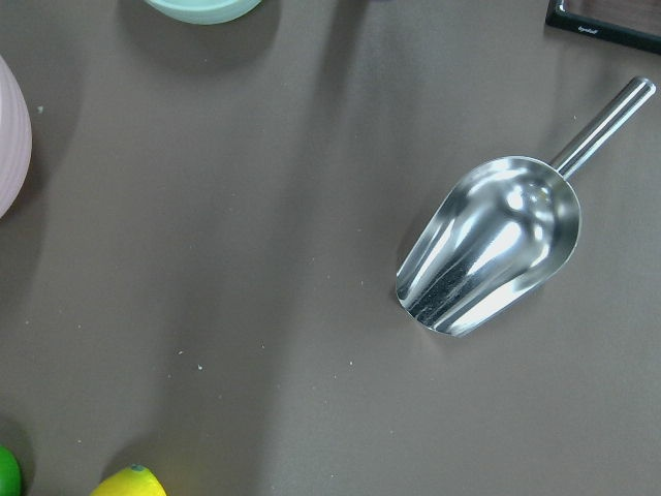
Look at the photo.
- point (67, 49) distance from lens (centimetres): 39.3
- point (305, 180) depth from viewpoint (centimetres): 38.6
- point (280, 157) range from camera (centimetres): 38.7
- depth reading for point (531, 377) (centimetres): 37.4
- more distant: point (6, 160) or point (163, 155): point (163, 155)
